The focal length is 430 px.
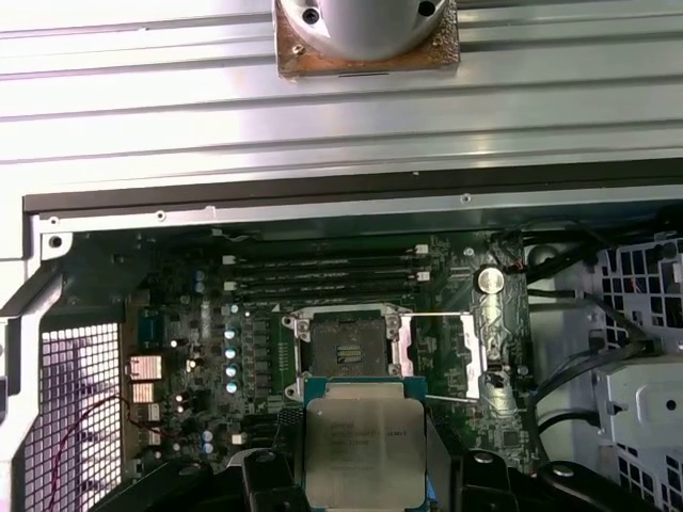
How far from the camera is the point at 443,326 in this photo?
33.1 cm

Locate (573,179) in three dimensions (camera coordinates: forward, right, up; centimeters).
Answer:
(18.7, 10.4, 3.6)

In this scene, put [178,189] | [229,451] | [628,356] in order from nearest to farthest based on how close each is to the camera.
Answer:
[178,189]
[628,356]
[229,451]

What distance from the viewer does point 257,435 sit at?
1.056ft

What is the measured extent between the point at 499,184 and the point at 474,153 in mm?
182

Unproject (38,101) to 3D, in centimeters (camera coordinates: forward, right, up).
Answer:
(36.4, -26.1, 13.8)

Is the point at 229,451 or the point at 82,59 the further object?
the point at 82,59

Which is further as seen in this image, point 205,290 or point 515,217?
point 205,290

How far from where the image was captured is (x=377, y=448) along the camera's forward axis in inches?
5.97

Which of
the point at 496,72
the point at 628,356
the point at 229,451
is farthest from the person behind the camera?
the point at 496,72

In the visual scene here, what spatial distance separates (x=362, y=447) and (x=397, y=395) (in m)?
0.022

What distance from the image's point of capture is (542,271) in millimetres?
343

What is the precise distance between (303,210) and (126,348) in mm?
201

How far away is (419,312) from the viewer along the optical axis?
0.332 meters

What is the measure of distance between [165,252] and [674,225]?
36.2 centimetres

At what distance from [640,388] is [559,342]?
0.320 ft

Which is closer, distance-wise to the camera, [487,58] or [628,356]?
[628,356]

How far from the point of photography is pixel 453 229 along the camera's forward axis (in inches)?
13.19

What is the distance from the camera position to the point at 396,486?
0.149 m

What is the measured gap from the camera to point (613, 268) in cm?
32.1

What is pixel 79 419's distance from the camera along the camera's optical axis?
9.78 inches

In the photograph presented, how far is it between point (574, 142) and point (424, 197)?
0.240 metres

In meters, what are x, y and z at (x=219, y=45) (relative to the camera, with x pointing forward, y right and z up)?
(0.370, -0.106, 0.189)
